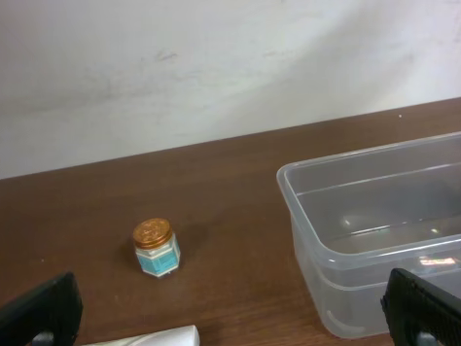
Suppose two grippers wait at opposite side edges of the image. Which one, left or right, has the shorter reach to the jar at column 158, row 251?
left
Would nudging the camera rightward bring the jar closer to the middle of the view?
no
